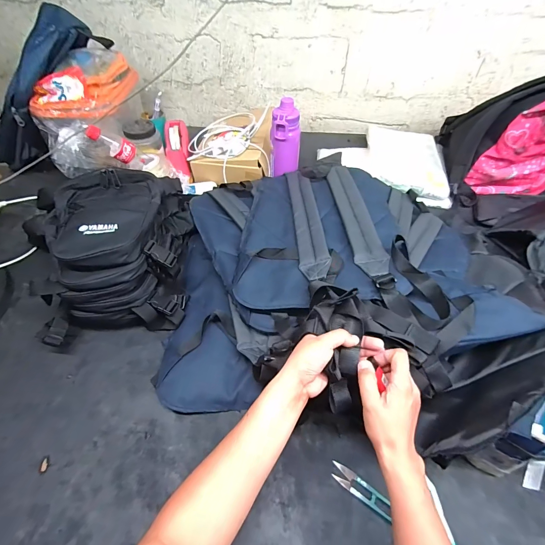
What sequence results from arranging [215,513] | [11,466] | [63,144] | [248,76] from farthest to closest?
[248,76], [63,144], [11,466], [215,513]

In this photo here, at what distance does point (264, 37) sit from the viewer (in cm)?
93.0

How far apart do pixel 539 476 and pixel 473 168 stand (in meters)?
0.675

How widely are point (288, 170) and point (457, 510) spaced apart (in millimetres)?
755

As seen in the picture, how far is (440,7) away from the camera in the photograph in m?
0.828

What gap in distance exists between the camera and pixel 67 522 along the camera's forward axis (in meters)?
0.387

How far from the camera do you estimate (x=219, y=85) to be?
104.6 cm

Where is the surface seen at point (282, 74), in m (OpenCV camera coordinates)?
(0.033, -0.673, 1.000)

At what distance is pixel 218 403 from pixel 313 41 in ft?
3.485

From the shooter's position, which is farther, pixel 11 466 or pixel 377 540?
pixel 11 466

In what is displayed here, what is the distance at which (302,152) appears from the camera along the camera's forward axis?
102.3 centimetres

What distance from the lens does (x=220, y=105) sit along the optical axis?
3.577ft

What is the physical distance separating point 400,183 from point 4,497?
0.969 m

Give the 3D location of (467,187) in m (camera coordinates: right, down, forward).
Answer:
(0.511, -0.223, 0.770)

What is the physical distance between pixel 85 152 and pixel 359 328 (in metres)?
0.815

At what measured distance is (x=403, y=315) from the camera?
0.430 m

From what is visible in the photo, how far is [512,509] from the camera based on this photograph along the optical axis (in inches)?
15.68

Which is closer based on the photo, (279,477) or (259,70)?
(279,477)

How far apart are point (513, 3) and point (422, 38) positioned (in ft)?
0.733

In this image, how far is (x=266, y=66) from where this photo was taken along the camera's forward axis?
3.238ft

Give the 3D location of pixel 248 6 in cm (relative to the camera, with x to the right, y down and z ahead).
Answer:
(-7.1, -79.3, 87.4)

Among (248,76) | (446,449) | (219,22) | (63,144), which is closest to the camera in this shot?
(446,449)

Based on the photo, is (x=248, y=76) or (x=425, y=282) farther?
(x=248, y=76)
